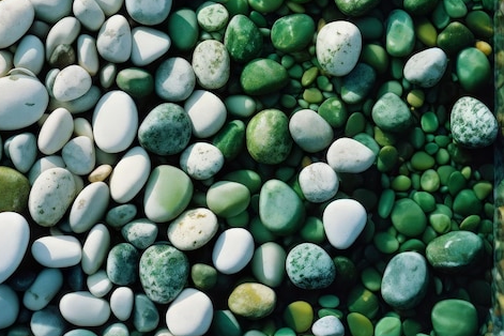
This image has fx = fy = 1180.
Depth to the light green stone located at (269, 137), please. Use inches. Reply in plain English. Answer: The z-distance from the camera to the light green stone located at (269, 137) is 29.3 in.
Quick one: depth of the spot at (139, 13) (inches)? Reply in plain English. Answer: The spot at (139, 13) has a depth from the camera of 30.0 in.
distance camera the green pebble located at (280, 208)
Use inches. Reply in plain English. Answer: The green pebble located at (280, 208) appears at a camera distance of 29.2 in.
